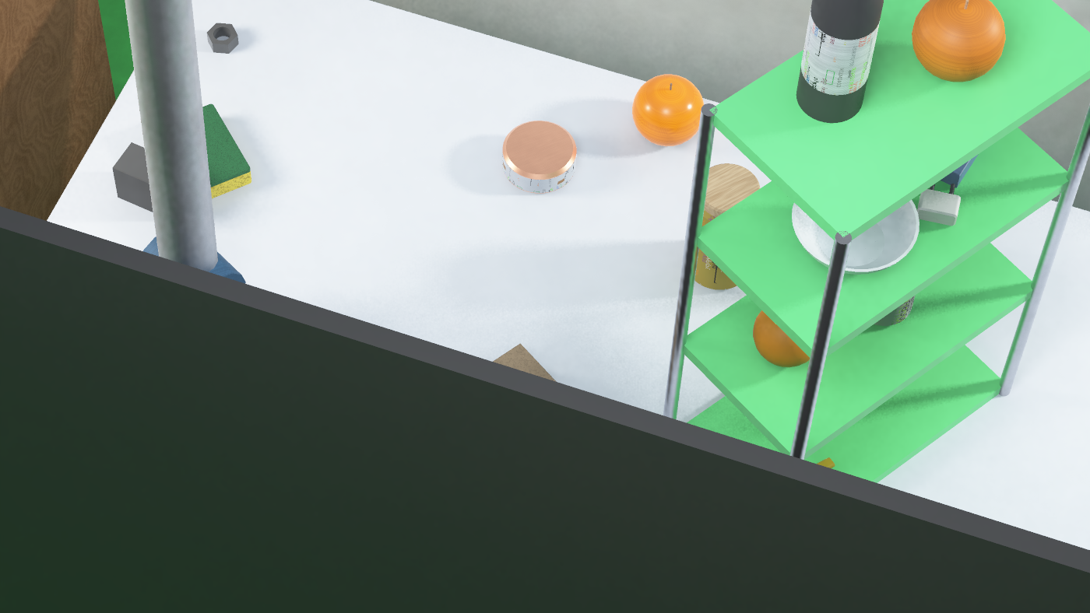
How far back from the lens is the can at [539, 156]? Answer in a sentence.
The depth of the can at [539, 156] is 9.7 ft.
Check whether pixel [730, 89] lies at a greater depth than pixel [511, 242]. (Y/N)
Y
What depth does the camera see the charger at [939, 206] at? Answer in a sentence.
The camera's distance to the charger at [939, 206] comes out to 8.1 ft.
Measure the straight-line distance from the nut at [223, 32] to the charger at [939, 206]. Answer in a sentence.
The distance of the nut at [223, 32] from the charger at [939, 206] is about 3.3 ft.
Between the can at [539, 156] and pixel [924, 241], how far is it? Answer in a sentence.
The real-world distance between pixel [924, 241] and the can at [539, 156] is approximately 2.0 ft.
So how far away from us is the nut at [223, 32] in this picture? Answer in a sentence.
Seen from the camera, the nut at [223, 32] lies at a depth of 10.1 ft.
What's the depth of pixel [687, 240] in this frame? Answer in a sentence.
Pixel [687, 240] is at a depth of 8.1 ft.
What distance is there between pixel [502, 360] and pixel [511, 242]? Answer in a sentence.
The 3D distance between pixel [502, 360] and pixel [511, 242] comes to 0.6 ft.
